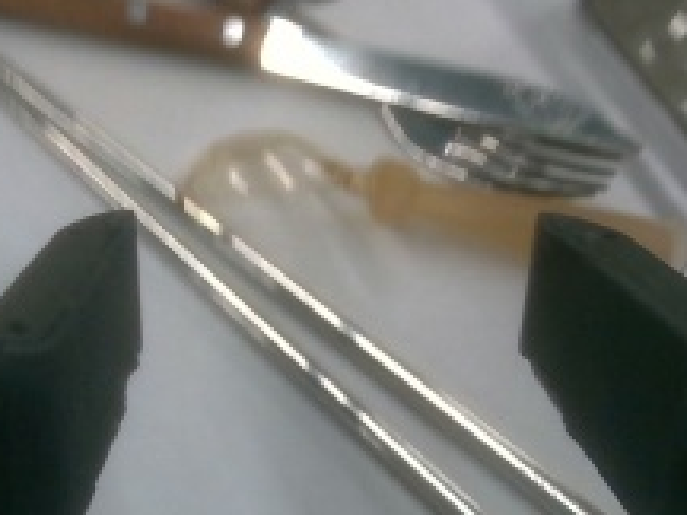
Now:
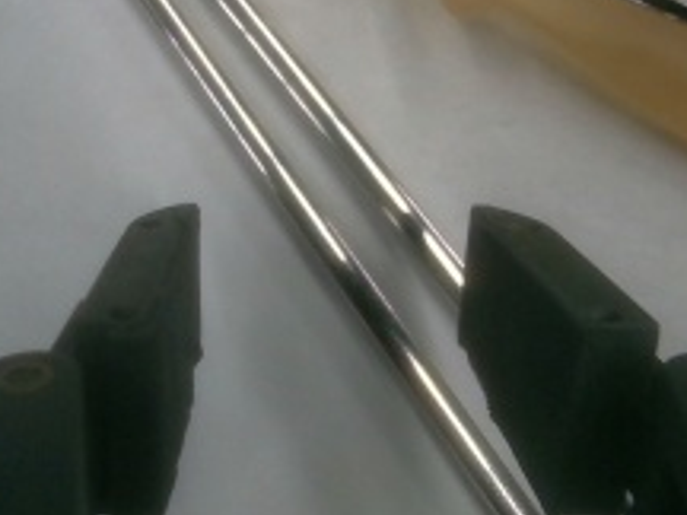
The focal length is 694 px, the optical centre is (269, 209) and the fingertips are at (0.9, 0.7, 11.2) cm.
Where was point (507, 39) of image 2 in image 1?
[427, 233]
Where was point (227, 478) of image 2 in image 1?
out of view
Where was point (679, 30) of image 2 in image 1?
[540, 203]
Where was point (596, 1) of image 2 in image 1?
[478, 199]
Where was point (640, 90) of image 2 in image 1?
[527, 246]
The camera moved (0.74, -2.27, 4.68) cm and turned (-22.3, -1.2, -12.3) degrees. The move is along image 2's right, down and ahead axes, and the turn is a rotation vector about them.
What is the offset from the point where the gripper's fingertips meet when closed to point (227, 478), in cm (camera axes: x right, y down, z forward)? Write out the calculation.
Same point in image 1: out of view, so can't triangulate
Depth by eye: about 12.7 cm
Right of the camera = (x - centre x) * depth / focal length = (227 - 269) * 12.7 / 694 = -0.8 cm
Down from the camera = (y - centre y) * depth / focal length = (478 - 209) * 12.7 / 694 = 4.9 cm
From the fingertips = (right, down, depth) - fingertips = (-0.8, 4.9, 12.7) - (0.9, 0.7, 11.2) = (-1.7, 4.2, 1.5) cm
Between the fingers? no
